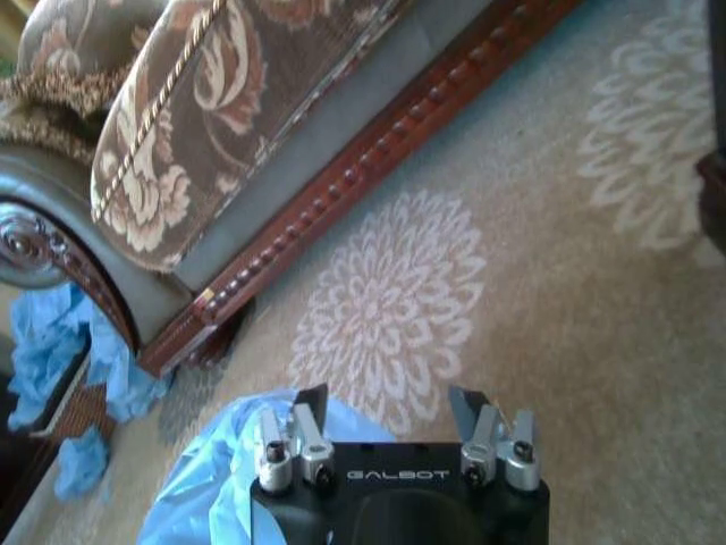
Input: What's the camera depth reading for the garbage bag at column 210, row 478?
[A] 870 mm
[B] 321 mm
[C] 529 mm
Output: [B]
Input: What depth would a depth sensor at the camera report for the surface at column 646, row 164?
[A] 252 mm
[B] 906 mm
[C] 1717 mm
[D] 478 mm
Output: [D]
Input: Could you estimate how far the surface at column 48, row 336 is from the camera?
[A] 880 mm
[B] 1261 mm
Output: [B]
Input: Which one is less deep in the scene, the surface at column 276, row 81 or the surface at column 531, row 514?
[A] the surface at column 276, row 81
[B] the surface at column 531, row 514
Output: [B]
